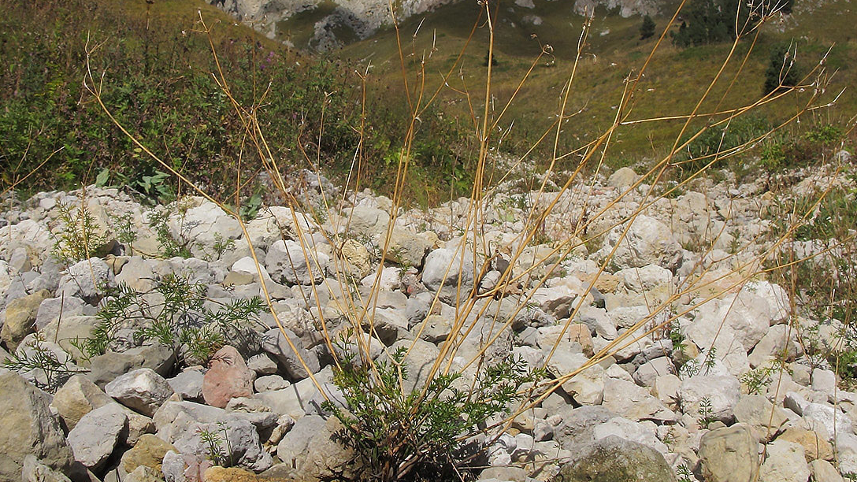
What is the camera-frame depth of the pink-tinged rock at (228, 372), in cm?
224.8
